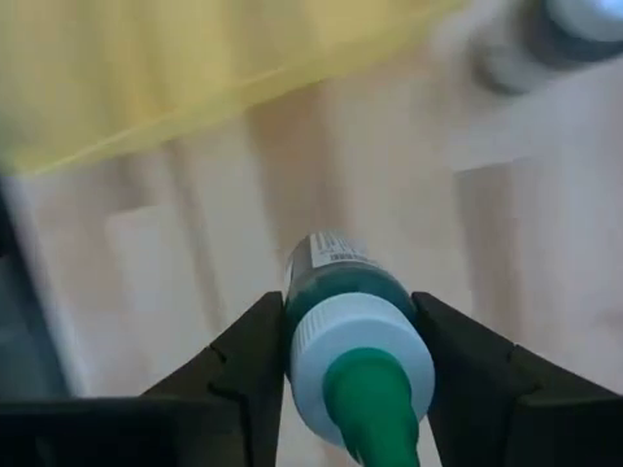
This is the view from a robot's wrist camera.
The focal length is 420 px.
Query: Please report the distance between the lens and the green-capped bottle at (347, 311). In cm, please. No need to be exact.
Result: 8 cm
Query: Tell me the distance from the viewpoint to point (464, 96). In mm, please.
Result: 186 mm
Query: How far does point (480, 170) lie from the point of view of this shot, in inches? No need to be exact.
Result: 8 in
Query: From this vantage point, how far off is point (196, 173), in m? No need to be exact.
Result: 0.21 m
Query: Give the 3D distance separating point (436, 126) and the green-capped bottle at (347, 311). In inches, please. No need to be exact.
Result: 5 in
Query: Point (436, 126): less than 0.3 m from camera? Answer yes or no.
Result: yes
